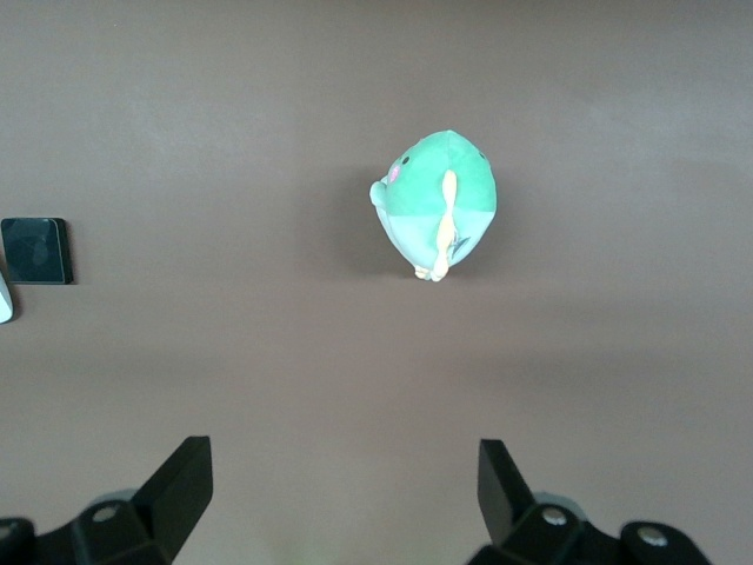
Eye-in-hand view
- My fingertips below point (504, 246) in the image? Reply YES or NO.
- YES.
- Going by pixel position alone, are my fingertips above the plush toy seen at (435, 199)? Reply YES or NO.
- NO.
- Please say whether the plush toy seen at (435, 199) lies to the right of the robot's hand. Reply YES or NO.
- YES
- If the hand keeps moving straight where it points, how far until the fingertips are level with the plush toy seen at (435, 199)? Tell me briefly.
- 24.3 cm.
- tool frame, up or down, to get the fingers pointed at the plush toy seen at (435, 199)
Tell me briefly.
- Go up.
